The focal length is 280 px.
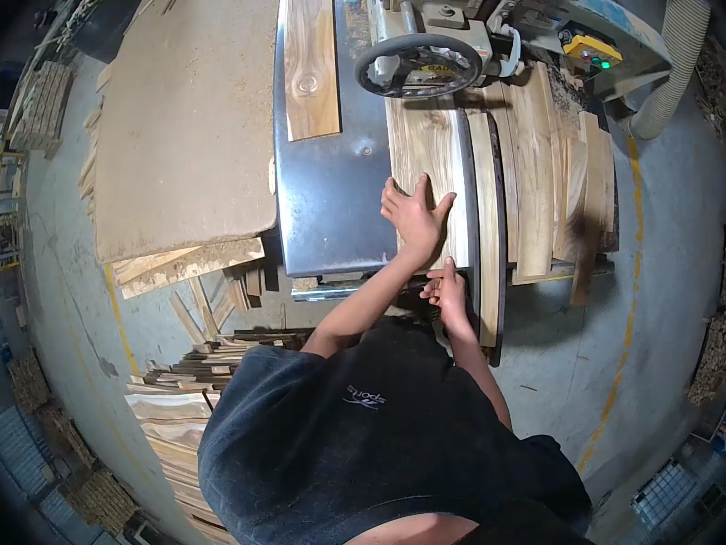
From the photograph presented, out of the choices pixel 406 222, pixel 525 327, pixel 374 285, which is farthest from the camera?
pixel 525 327

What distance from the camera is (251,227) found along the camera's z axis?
1.992 ft

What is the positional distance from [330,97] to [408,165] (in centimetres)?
23.1

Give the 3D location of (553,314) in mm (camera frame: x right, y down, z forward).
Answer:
(1179, 260, 1421)

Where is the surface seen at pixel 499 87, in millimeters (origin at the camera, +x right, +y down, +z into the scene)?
(305, -423, 476)

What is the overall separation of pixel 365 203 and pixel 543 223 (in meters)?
0.40

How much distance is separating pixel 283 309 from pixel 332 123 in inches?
47.07

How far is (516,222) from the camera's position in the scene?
0.53m

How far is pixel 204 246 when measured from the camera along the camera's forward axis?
2.119ft

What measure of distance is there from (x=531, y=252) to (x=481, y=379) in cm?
29.8

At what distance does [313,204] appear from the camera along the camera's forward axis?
0.58m

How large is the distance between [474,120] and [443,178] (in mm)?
147

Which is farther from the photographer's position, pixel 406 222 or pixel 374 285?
pixel 406 222

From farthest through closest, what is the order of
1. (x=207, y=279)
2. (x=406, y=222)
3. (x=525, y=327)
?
(x=207, y=279), (x=525, y=327), (x=406, y=222)

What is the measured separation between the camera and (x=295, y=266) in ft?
2.01

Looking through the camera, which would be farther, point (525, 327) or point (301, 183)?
point (525, 327)

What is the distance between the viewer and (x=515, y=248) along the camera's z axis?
543 millimetres

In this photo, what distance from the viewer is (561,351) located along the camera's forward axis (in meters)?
1.47

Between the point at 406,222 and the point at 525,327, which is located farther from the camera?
the point at 525,327

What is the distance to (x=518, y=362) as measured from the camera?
1467 mm

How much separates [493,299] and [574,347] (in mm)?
1556

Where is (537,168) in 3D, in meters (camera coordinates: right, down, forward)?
(0.380, -0.229, 0.492)

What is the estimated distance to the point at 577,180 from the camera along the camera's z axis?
0.46m
